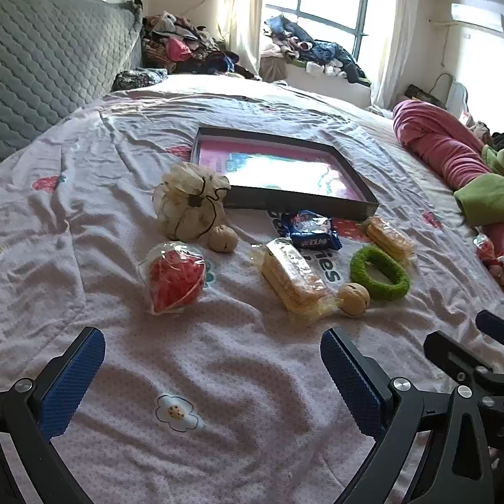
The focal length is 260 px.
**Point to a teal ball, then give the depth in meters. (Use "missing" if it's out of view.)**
missing

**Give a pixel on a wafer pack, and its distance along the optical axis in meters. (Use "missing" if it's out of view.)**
(x=292, y=280), 0.224 m

